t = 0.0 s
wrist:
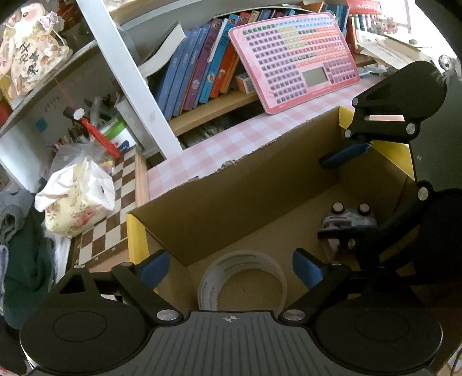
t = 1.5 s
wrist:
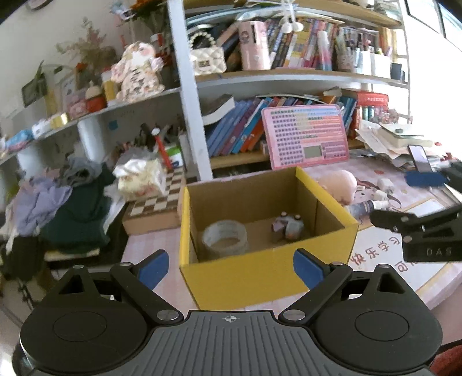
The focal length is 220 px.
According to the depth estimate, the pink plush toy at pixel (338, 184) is 18.6 inches from the camera.
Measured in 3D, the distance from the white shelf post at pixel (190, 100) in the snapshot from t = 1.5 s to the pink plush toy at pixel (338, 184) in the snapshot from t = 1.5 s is 18.0 inches.
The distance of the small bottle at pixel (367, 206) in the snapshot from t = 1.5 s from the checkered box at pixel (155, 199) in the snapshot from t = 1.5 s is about 20.0 inches.
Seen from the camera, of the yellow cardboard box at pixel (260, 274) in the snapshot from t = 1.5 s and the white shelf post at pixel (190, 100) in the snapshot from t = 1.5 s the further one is the white shelf post.
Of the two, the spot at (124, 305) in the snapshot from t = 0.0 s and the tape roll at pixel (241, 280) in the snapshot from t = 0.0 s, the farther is the tape roll at pixel (241, 280) in the snapshot from t = 0.0 s.
